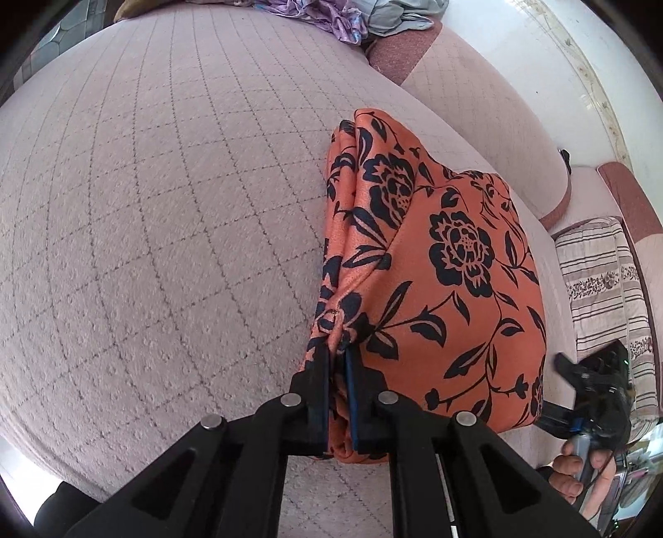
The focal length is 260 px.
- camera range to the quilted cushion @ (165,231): 4 inches.
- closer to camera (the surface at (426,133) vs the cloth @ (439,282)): The cloth @ (439,282).
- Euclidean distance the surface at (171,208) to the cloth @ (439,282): 6 inches.
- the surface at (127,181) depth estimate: 4 inches.
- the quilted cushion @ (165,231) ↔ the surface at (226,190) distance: 2 inches.
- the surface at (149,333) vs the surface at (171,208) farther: The surface at (171,208).
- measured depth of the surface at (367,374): 4 inches.
